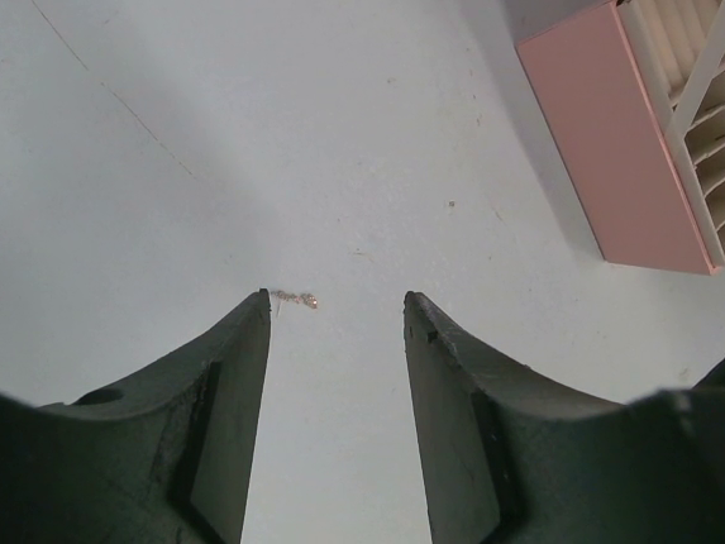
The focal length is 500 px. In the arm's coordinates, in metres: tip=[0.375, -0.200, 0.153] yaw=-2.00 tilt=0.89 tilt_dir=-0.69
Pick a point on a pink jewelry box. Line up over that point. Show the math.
Pink jewelry box: pixel (635, 79)
Spot straight below the gripper: (263, 269)
Error right in the image ≈ 0.191 m
Error up in the image ≈ 0.103 m
Image right, in the arm's axes = (cos(yaw), sin(yaw)) = (cos(-2.00), sin(-2.00)) = (-0.416, -0.909)
Image up, in the arm's axes = (-sin(yaw), cos(yaw)) = (0.909, -0.416)
Move = error right × image right + error up × image up = 0.191 × (-0.416, -0.909) + 0.103 × (0.909, -0.416) = (0.014, -0.216) m
Goal = tip + move = (0.375, -0.200) + (0.014, -0.216) = (0.389, -0.416) m
Distance to move = √(0.014² + (-0.216)²) = 0.216 m
Lined up before moving (within 0.02 m)? 0.216 ≥ 0.02, so no
